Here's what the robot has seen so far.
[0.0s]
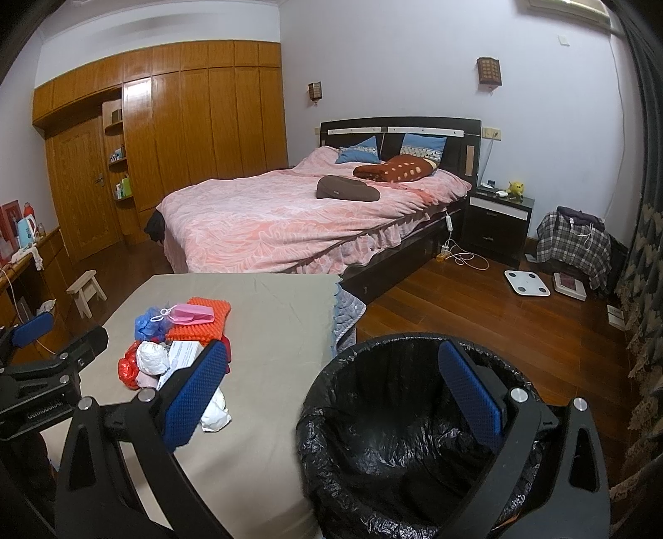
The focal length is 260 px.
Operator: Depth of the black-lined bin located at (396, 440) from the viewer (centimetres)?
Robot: 37.0 centimeters
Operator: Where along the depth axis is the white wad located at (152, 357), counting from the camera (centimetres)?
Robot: 28.9 centimeters
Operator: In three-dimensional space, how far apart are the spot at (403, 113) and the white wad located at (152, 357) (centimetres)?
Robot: 256.4 centimeters
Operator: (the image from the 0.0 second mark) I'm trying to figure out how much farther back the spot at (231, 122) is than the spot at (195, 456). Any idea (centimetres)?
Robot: 258.3 centimeters
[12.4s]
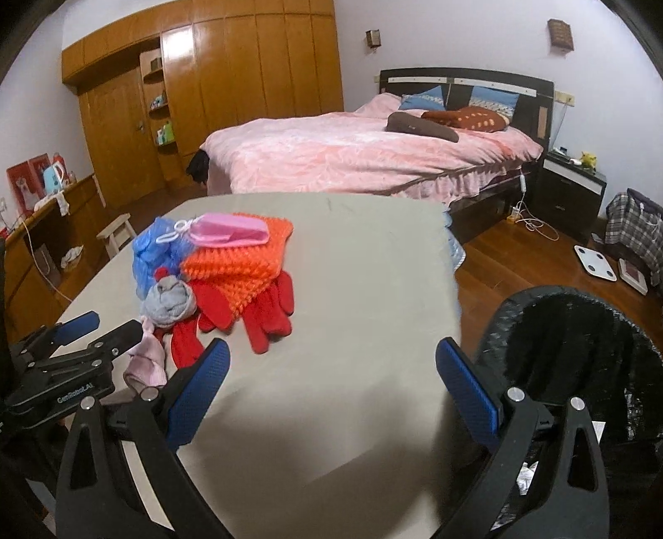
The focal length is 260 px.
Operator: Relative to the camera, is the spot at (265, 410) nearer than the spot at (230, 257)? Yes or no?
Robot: Yes
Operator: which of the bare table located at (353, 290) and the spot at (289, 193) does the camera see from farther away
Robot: The spot at (289, 193)
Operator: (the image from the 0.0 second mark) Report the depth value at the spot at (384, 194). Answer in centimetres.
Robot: 128.9 centimeters
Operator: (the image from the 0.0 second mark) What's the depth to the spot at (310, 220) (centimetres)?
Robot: 98.6 centimeters
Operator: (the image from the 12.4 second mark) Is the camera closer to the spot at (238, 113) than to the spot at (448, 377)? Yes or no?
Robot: No
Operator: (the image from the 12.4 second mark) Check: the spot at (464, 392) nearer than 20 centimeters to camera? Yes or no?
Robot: Yes
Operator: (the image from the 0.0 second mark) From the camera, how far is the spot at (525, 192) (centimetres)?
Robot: 151.2 centimeters
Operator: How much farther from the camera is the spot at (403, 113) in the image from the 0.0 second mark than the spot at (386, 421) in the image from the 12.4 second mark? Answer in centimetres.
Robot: 190.5 centimeters
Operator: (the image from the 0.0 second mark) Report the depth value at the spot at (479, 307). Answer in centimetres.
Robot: 118.8 centimeters
